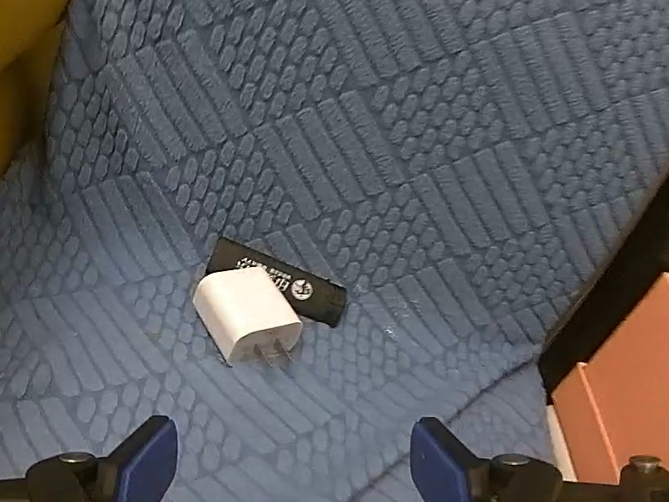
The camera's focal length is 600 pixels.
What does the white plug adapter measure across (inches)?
1.7 inches
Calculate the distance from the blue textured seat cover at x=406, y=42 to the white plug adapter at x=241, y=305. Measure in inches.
6.5 inches
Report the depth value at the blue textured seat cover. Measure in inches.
11.6 inches
